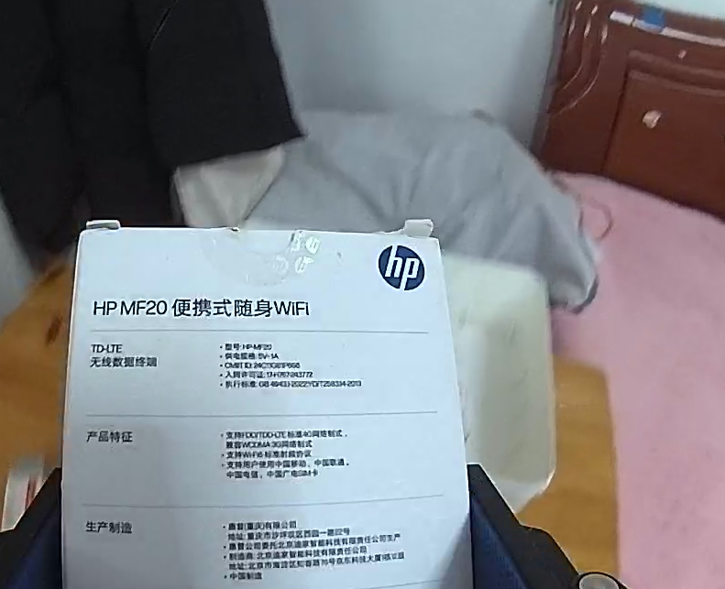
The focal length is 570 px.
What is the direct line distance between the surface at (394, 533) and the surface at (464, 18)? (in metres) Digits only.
1.108

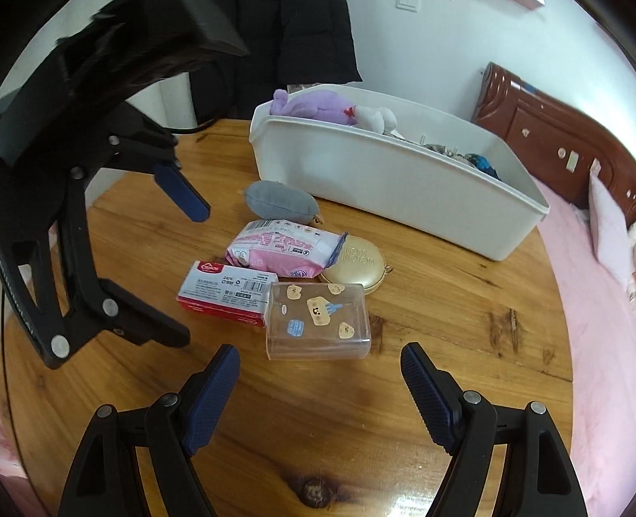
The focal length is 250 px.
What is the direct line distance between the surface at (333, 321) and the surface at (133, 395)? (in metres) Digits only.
0.156

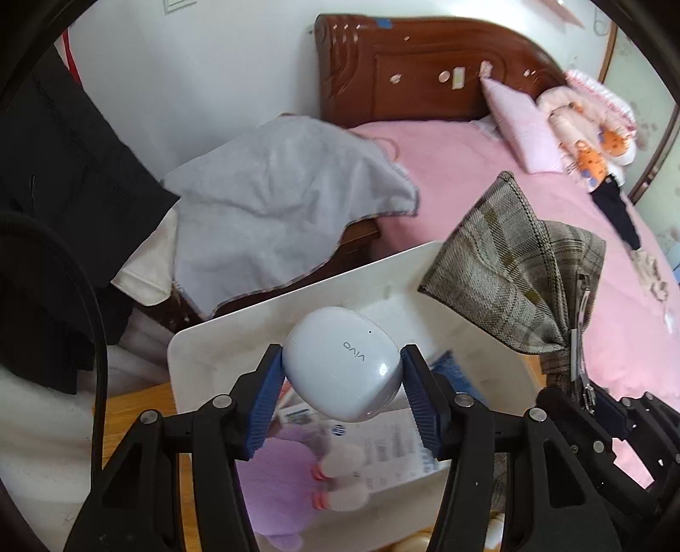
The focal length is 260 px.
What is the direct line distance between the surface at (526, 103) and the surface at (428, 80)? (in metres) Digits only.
0.404

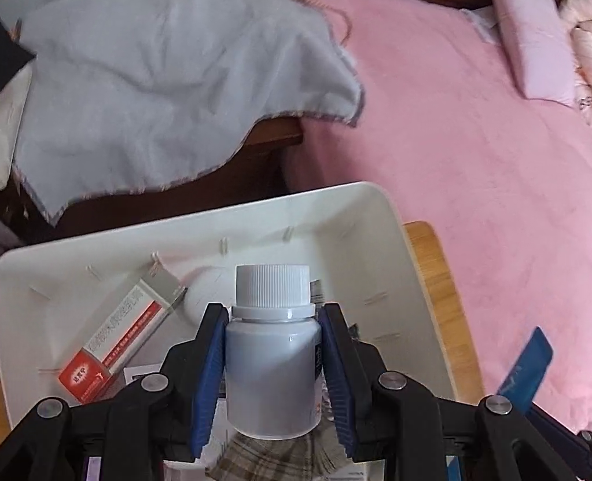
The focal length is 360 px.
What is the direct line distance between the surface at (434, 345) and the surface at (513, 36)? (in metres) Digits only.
0.805

